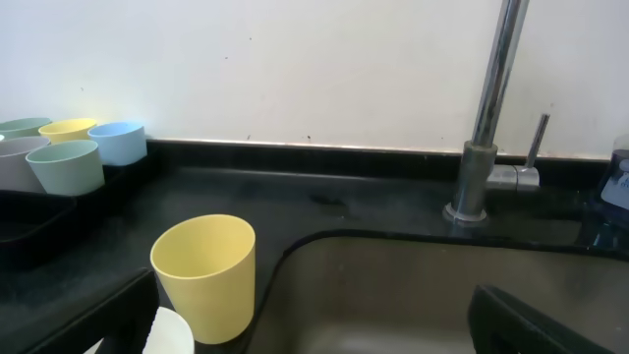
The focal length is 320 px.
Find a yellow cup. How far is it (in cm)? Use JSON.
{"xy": [203, 251], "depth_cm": 27.9}
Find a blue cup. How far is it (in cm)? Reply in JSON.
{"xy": [119, 137], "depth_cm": 46.9}
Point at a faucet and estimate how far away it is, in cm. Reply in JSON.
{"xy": [464, 210], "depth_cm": 40.8}
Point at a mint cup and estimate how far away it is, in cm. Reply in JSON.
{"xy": [66, 165], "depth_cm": 39.1}
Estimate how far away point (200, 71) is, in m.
0.496
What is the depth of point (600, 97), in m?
0.434
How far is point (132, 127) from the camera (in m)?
0.523
